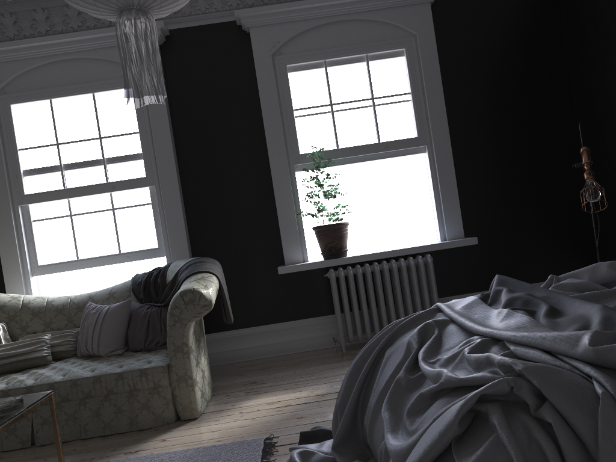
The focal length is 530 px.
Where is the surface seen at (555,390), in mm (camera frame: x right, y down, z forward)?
(677, 408, 1459)

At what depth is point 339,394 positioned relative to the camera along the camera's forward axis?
294cm

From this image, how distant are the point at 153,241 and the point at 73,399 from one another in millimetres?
1971

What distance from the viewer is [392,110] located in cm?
543

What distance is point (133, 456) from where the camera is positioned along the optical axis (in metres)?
3.30

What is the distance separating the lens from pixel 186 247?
5.33 m

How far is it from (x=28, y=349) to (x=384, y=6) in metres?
4.53

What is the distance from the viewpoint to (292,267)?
5.21 meters

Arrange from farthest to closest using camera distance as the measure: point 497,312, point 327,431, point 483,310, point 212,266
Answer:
1. point 212,266
2. point 327,431
3. point 483,310
4. point 497,312

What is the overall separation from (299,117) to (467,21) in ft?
6.60

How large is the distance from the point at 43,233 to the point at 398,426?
15.1ft

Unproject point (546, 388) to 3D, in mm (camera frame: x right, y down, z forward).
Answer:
(656, 405, 1467)

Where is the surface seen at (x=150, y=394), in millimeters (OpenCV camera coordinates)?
(-1130, 1093, 3818)

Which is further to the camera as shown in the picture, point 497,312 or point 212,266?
point 212,266

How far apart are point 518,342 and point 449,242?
3453 mm

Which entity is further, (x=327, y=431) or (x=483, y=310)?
(x=327, y=431)

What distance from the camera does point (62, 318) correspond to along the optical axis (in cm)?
475

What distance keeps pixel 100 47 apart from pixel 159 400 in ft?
11.5

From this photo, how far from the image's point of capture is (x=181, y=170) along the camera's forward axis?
5.46 meters

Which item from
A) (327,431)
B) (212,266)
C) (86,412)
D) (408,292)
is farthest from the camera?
(408,292)

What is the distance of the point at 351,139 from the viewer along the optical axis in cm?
542

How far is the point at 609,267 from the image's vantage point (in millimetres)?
2765

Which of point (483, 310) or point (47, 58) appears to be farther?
point (47, 58)
